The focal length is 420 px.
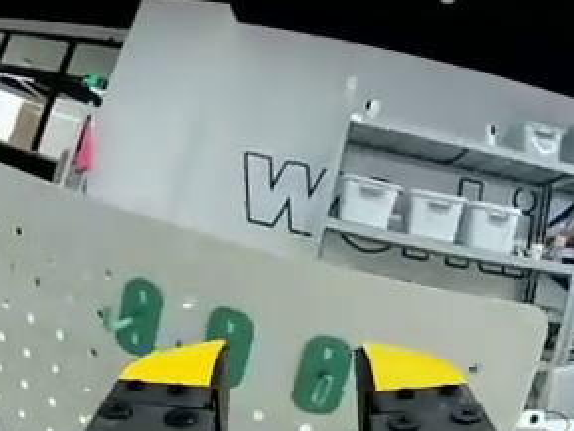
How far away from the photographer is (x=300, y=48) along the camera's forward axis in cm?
273.4

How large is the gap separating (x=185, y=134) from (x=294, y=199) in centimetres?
84.0

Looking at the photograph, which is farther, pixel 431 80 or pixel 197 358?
pixel 431 80

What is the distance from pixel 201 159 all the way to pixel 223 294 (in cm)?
254.0

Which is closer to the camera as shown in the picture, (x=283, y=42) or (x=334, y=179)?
(x=334, y=179)

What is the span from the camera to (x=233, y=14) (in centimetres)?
280.2

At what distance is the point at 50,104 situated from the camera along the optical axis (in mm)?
3578

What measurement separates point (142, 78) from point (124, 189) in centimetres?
80.6

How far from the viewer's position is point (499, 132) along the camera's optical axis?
2554 millimetres

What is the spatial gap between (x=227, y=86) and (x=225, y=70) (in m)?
0.125

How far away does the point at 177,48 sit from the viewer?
9.072 feet

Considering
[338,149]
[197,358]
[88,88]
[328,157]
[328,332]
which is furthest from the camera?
[88,88]

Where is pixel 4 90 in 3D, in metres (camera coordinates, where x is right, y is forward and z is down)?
(-3.106, 3.707, -1.244)

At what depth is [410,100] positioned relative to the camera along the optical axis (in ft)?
8.654

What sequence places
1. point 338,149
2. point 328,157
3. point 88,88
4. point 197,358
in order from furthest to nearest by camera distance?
point 88,88, point 328,157, point 338,149, point 197,358

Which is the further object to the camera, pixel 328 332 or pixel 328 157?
pixel 328 157

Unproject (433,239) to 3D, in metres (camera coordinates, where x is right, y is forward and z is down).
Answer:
(0.750, 2.071, 0.139)

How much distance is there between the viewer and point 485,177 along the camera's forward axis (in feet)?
8.360

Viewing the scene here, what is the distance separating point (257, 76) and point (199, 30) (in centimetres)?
58.6

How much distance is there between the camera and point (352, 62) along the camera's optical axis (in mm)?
2700

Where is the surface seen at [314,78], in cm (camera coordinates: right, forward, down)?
(18.9, 270.2, -91.2)

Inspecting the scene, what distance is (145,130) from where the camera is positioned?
2.699m

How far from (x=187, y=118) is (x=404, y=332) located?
2694 millimetres
